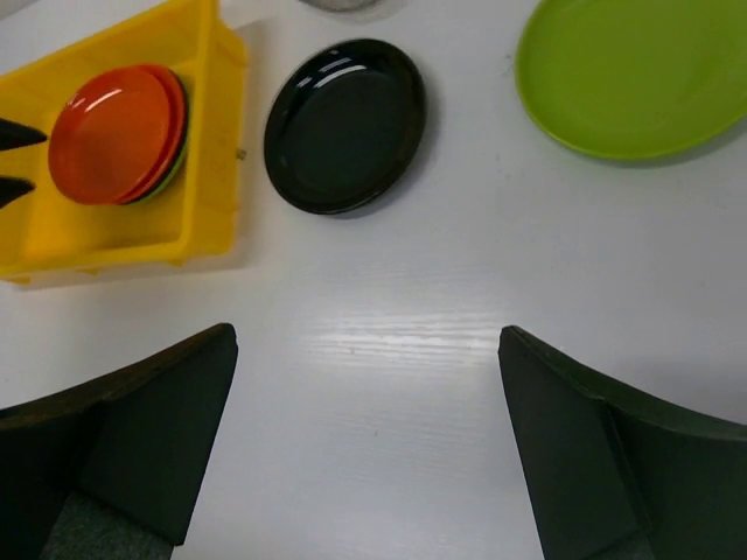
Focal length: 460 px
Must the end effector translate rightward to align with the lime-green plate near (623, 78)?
Yes

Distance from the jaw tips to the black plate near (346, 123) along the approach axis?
26 centimeters

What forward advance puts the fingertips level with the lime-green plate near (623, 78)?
21 centimeters

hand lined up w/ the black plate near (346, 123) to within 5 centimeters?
No

